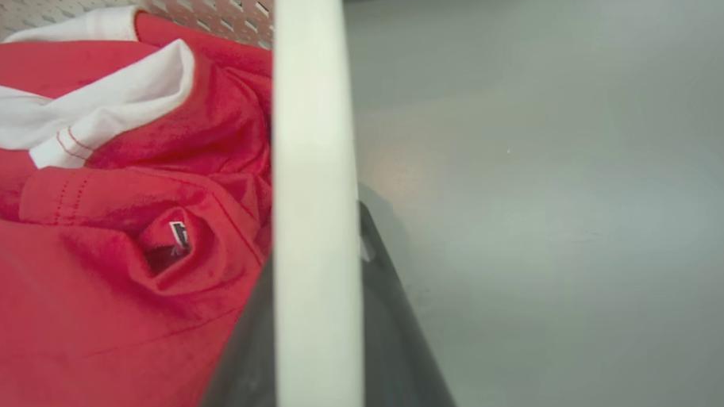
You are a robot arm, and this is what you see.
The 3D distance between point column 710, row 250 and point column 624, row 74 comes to 11.8 centimeters.
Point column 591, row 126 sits 24.9 centimeters from the camera.
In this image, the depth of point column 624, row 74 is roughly 25.2 centimeters.
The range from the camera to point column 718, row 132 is 24.0 centimeters.
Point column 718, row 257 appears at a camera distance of 23.2 centimeters.
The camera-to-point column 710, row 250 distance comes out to 23.3 centimeters.
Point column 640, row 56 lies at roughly 25.3 centimeters from the camera.
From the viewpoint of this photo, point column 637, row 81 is 25.1 centimeters away.
